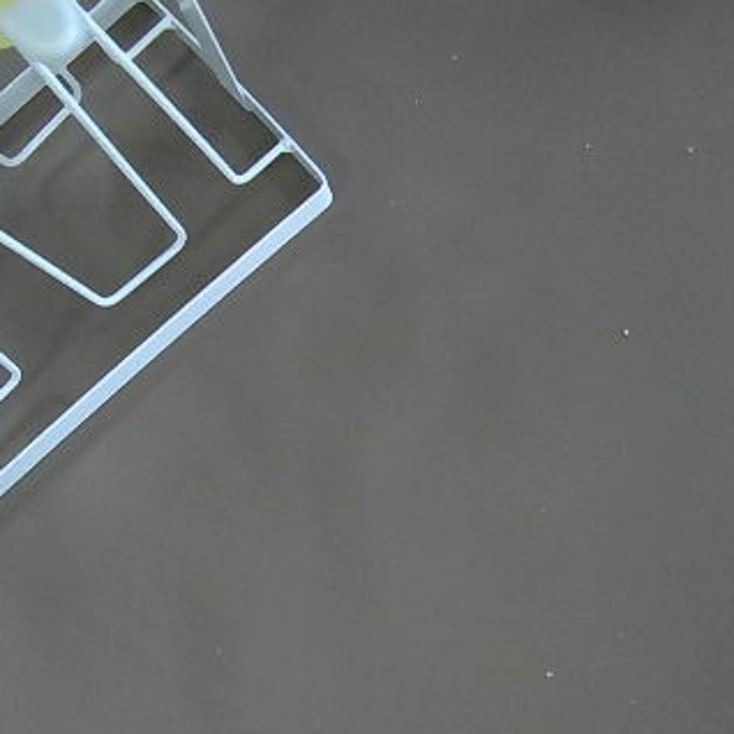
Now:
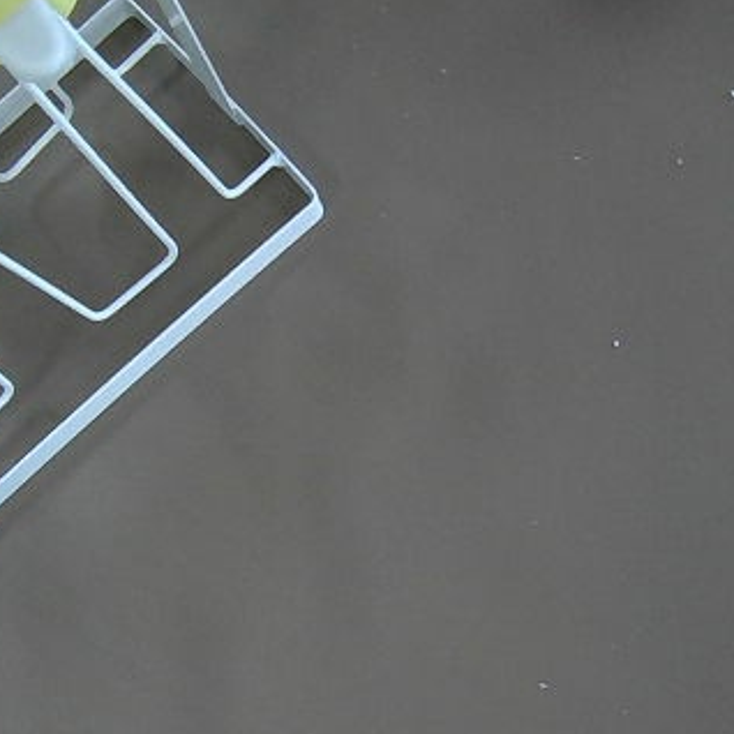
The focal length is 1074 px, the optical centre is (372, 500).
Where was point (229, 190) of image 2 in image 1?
[238, 176]
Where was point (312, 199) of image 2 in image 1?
[321, 185]
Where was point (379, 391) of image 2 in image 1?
[387, 378]
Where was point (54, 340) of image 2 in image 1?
[61, 325]
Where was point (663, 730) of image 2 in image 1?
[670, 720]
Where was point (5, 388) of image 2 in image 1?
[13, 374]
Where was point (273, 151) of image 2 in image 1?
[282, 137]
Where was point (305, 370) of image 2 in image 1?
[313, 357]
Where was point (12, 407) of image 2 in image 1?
[19, 392]
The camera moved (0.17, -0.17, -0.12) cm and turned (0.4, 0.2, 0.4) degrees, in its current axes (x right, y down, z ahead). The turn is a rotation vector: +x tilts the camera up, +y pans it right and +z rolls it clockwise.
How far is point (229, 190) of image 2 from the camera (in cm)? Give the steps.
Same point in image 1: (238, 176)
Lens distortion: small
Without the rotation = (238, 176) rotated by (-0.4, -0.2, -0.4) degrees = (232, 185)
Shift in y = 185 − 190 = -5 px, too small to triangulate
Estimated depth ≈ 44.1 cm
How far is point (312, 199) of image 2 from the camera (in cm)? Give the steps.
Same point in image 1: (321, 185)
Lens distortion: small
Without the rotation = (321, 185) rotated by (-0.4, -0.2, -0.4) degrees = (315, 193)
Shift in y = 193 − 199 = -6 px, too small to triangulate
Estimated depth ≈ 43.4 cm
